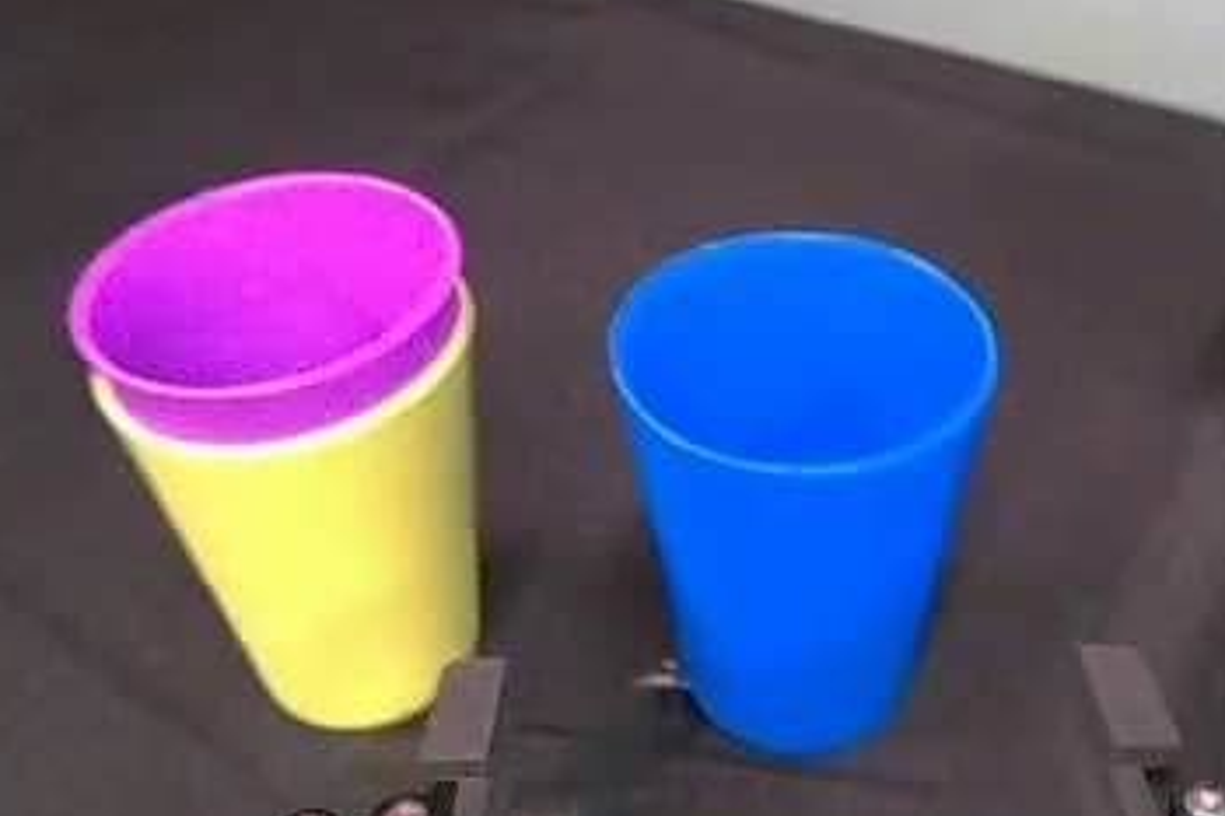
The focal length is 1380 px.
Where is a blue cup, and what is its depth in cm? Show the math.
Pixel: (810, 372)
Edges: (775, 235), (890, 711)
Span in pixels = √((890 - 775)² + (711 - 235)²) = 490 px
True span ≈ 9.2 cm
Depth = focal length × true span / span in pixels = 1380 × 9.2 / 490 = 25.9 cm
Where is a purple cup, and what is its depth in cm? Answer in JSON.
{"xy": [257, 309], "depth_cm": 26.3}
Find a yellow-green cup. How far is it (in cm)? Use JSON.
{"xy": [327, 537], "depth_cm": 22.7}
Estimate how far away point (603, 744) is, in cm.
26.3
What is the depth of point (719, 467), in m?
0.210
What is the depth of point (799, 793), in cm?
25.3
